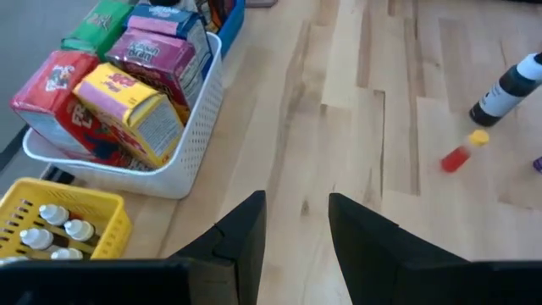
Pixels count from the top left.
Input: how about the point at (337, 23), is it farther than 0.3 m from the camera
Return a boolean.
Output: True
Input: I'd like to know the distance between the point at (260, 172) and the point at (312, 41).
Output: I get 0.250 m.
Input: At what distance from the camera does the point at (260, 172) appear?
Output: About 0.330 m.
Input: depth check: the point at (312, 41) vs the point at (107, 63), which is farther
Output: The point at (312, 41) is the more distant one.
